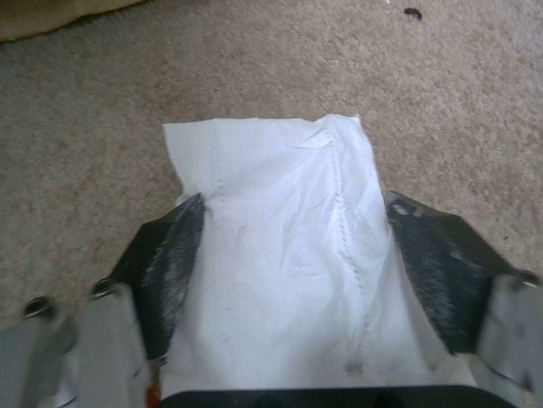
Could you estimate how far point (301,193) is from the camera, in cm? 13.7 cm
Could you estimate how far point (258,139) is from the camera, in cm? 14.2 cm
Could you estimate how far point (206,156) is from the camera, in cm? 13.7 cm
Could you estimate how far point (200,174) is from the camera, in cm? 13.4 cm
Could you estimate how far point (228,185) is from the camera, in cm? 13.5 cm
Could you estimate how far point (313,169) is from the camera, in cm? 14.1 cm
